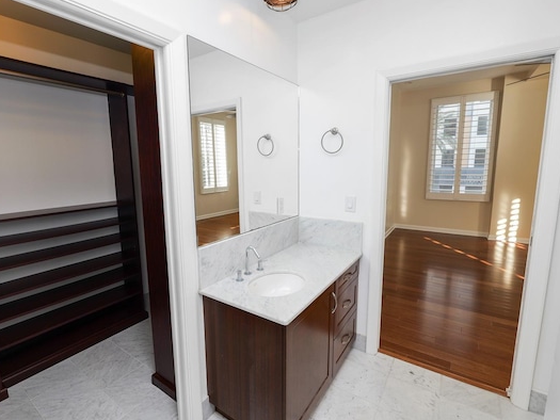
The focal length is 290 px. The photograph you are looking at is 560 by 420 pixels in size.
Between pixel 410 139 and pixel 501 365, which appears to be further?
pixel 410 139

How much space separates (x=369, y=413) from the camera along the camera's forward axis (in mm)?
1850

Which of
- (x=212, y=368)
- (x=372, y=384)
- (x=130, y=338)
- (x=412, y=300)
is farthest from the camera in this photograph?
(x=412, y=300)

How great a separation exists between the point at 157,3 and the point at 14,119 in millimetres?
1772

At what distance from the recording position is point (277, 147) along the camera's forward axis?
7.74 ft

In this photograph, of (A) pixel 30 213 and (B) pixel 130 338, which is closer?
(A) pixel 30 213

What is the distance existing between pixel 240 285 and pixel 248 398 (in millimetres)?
597

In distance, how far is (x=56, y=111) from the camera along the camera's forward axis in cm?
235

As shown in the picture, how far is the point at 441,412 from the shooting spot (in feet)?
6.18

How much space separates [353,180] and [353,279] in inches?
29.7

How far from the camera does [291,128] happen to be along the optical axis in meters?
2.42

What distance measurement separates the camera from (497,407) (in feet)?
6.36

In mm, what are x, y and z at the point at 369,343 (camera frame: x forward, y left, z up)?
(2393, -704, -1069)

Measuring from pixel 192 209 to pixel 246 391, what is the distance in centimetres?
104

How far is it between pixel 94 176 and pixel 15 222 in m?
0.73

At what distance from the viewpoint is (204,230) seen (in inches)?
65.3

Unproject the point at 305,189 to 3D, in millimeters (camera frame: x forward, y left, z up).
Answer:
(2498, -209, 180)

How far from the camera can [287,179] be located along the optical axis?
244cm

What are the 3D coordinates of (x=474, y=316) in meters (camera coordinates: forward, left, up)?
(2.94, -1.84, -1.01)

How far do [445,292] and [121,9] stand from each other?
12.5ft

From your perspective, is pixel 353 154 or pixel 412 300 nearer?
pixel 353 154

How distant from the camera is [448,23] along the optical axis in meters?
1.85

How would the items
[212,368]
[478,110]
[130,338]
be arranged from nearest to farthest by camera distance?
[212,368] < [130,338] < [478,110]
